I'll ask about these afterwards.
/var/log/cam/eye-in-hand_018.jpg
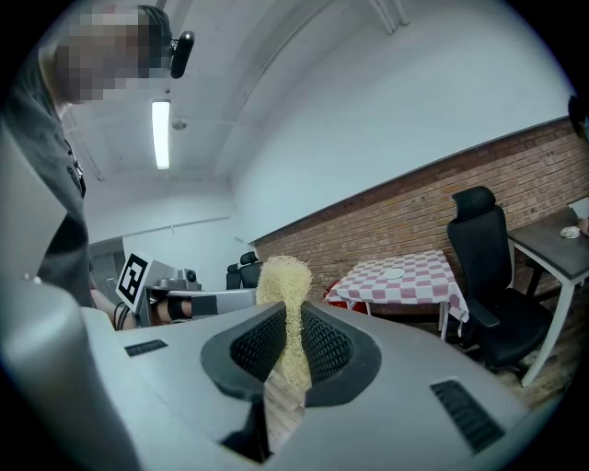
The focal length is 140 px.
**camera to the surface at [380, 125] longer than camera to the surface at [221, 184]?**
No.

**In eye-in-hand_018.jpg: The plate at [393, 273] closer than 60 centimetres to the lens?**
No.

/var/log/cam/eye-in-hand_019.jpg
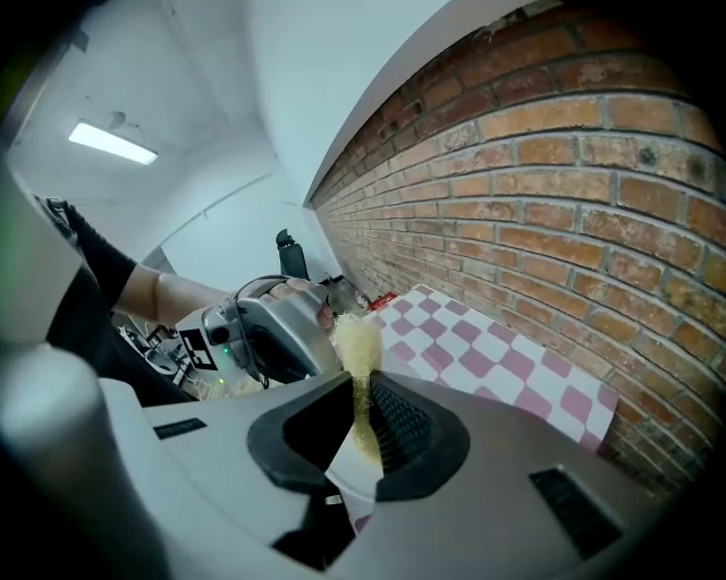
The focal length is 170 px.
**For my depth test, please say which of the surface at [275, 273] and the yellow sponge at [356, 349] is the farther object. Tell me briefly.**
Probably the surface at [275, 273].

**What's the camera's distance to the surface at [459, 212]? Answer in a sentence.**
I'd estimate 41 centimetres.

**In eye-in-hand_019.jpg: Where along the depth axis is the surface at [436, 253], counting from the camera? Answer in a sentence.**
It's 59 centimetres away.

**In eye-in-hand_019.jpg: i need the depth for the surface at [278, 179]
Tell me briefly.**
Close to 226 centimetres.

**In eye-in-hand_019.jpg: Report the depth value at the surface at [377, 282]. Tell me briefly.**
142 centimetres from the camera.

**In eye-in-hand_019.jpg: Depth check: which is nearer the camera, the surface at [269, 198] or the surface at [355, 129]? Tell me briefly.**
Should be the surface at [355, 129].

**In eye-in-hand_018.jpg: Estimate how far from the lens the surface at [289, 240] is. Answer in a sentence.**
It's about 221 centimetres away.

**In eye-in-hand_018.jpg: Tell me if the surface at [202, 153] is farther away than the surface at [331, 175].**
Yes.

